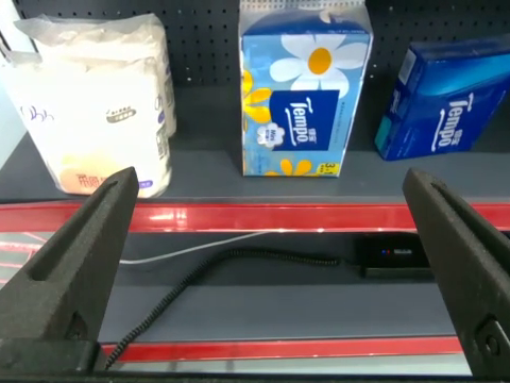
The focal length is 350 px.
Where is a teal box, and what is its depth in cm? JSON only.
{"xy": [305, 46], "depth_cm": 35.6}
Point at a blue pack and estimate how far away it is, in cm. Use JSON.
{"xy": [459, 75], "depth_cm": 42.2}
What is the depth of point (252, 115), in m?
0.412
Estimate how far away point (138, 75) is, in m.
0.374
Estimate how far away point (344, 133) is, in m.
0.430
